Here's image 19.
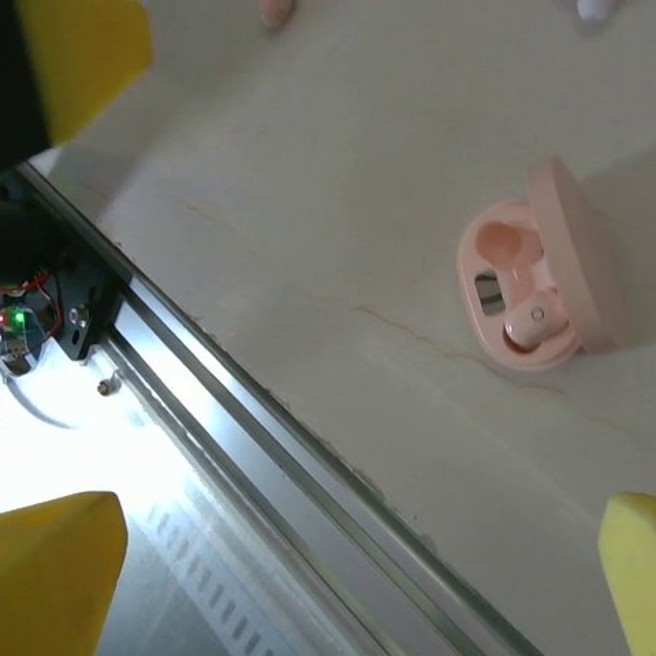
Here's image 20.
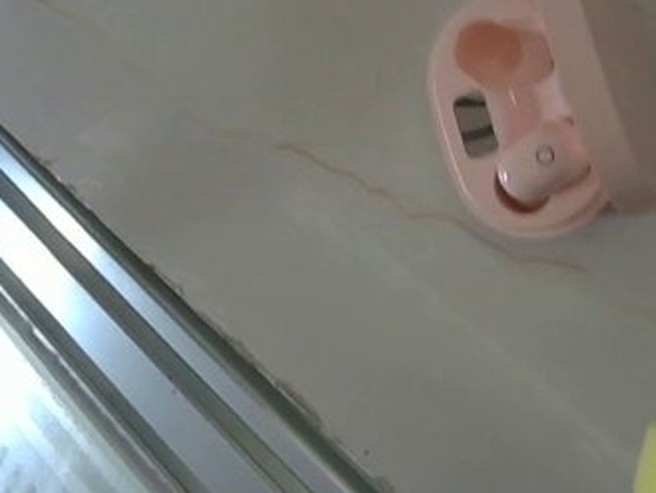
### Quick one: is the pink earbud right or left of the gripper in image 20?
Right

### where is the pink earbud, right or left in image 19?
Right

